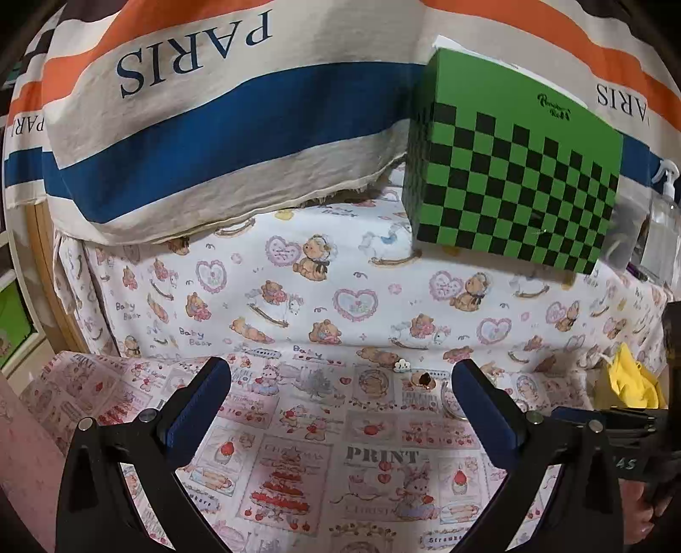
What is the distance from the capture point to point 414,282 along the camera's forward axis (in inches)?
7.81

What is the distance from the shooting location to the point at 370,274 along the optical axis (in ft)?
0.659

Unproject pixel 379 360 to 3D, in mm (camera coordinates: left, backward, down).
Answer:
(-40, -250, 76)

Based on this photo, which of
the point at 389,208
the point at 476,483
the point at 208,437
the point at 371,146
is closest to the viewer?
the point at 476,483

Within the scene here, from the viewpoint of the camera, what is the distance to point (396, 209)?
232 mm

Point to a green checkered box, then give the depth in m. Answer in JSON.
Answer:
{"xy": [515, 183], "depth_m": 0.132}

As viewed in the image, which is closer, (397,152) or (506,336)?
(506,336)

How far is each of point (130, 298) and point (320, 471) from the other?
1.013 ft

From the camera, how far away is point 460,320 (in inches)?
8.23

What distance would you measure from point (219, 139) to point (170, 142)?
0.042 meters

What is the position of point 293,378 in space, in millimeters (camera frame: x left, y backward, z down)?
(43, -230, 88)

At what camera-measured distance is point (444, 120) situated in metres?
0.123

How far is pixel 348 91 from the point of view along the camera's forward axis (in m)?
0.155

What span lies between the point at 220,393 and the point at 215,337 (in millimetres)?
183

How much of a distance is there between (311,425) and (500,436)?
15.5 centimetres

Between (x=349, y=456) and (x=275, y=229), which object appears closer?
(x=349, y=456)

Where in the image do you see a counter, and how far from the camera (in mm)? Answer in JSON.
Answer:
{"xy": [298, 430], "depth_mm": 178}

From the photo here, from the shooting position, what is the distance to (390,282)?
7.92 inches

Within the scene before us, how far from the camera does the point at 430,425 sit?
185mm
